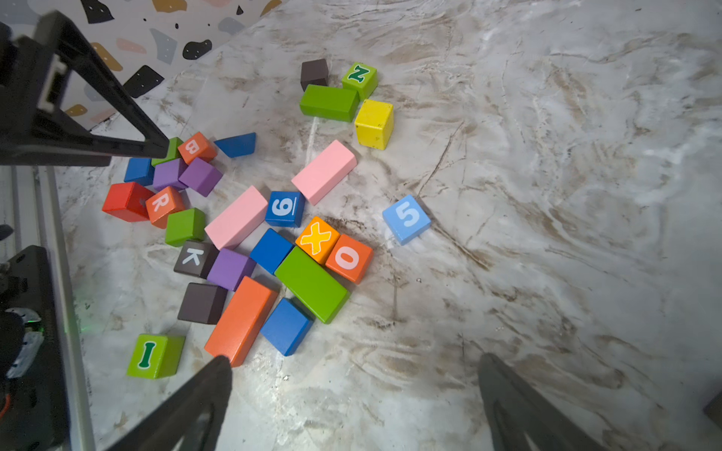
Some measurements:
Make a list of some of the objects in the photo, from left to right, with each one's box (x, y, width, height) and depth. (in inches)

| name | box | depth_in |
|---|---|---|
| green block | [127, 334, 58, 45] | 7.8 |
| orange block | [146, 186, 40, 43] | 10.2 |
| green block | [165, 208, 41, 39] | 9.6 |
| orange block | [178, 132, 39, 33] | 11.0 |
| purple cube | [179, 158, 43, 39] | 10.3 |
| orange block | [205, 276, 73, 91] | 7.8 |
| pink rectangular block | [205, 186, 63, 63] | 9.3 |
| purple cube | [207, 248, 49, 43] | 8.7 |
| blue block | [214, 132, 42, 26] | 10.6 |
| blue block | [250, 229, 44, 46] | 8.7 |
| blue block | [261, 298, 51, 58] | 7.7 |
| blue block | [265, 191, 40, 36] | 9.1 |
| green block | [275, 247, 74, 77] | 7.8 |
| pink rectangular block | [292, 140, 65, 65] | 9.4 |
| green block | [300, 85, 59, 37] | 10.5 |
| orange block | [326, 234, 48, 51] | 8.1 |
| green block | [342, 62, 36, 39] | 10.6 |
| yellow block | [355, 99, 39, 51] | 9.2 |
| blue block | [383, 195, 48, 50] | 8.3 |

